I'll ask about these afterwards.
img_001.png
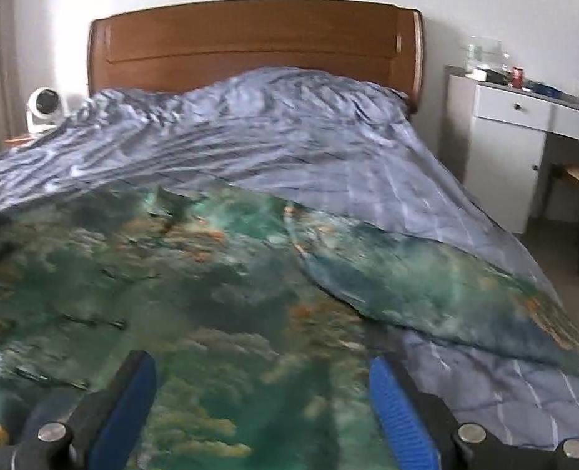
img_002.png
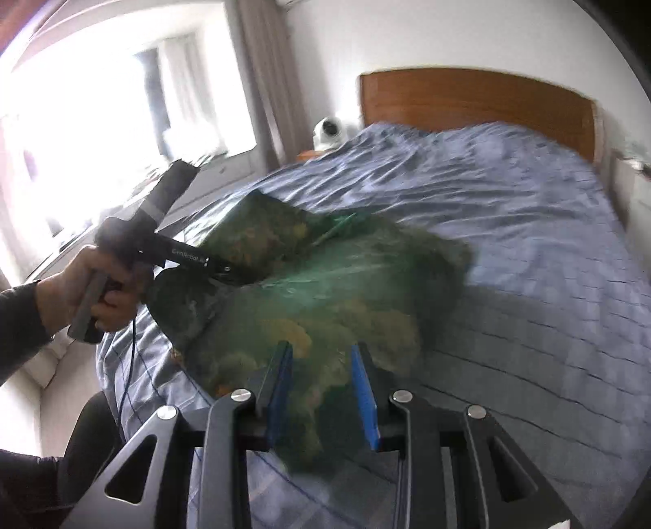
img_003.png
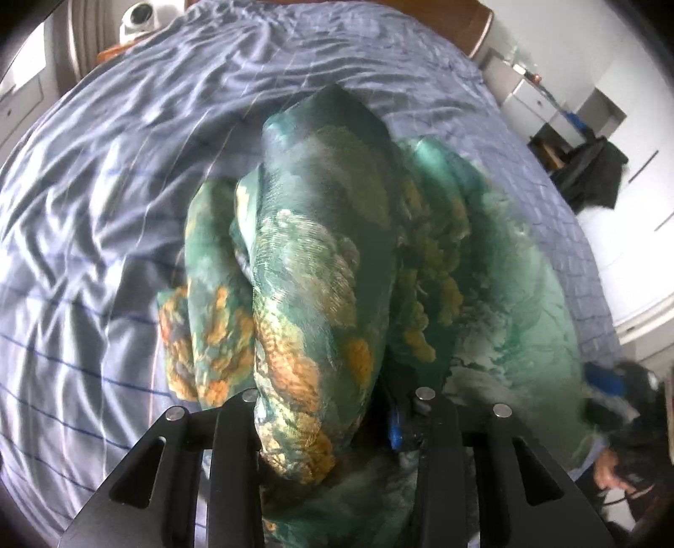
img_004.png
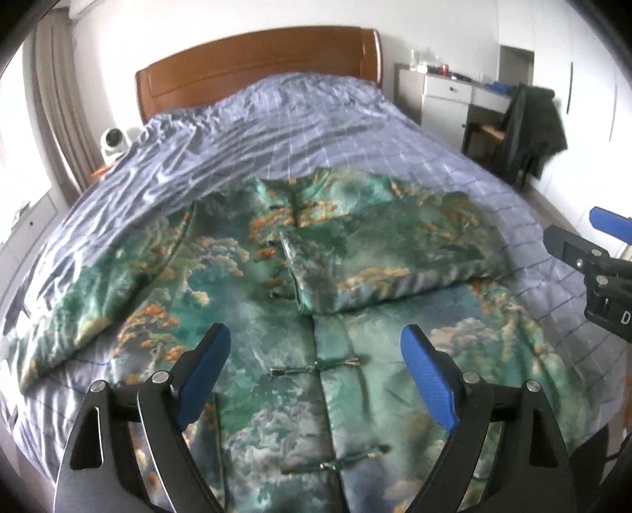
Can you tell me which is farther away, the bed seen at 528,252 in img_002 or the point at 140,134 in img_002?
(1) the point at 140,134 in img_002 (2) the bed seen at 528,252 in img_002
1
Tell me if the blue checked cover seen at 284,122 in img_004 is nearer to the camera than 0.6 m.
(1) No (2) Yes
1
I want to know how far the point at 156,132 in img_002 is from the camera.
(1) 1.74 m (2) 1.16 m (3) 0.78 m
1
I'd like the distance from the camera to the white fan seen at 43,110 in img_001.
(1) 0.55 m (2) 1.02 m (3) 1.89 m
3
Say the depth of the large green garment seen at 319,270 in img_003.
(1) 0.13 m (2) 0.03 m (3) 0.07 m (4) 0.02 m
3
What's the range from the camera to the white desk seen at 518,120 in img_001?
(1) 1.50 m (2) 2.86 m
1
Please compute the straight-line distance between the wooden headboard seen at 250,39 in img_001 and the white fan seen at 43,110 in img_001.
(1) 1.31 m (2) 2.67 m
1
